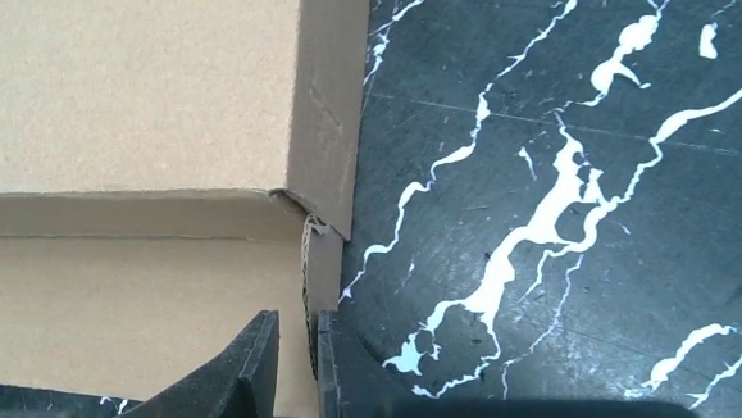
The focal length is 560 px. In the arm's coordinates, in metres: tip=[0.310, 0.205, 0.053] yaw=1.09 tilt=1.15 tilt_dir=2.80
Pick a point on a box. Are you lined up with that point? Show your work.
Box: at (72, 109)
Where the gripper would land if lowered straight down: (330, 336)
Error right in the picture ≈ -0.055 m
Error up in the picture ≈ 0.058 m
Picture right, in the arm's axes = (cos(yaw), sin(yaw)) = (cos(1.09), sin(1.09)) = (0.462, 0.887)
Picture up, in the arm's axes = (-sin(yaw), cos(yaw)) = (-0.887, 0.462)
Move = error right · picture right + error up · picture up = -0.055 · (0.462, 0.887) + 0.058 · (-0.887, 0.462) = (-0.077, -0.022) m
Goal = tip + move = (0.310, 0.205) + (-0.077, -0.022) = (0.233, 0.183) m
Distance to move = √((-0.077)² + (-0.022)²) = 0.080 m
Lined up (within 0.02 m)? 0.080 ≥ 0.02, so no
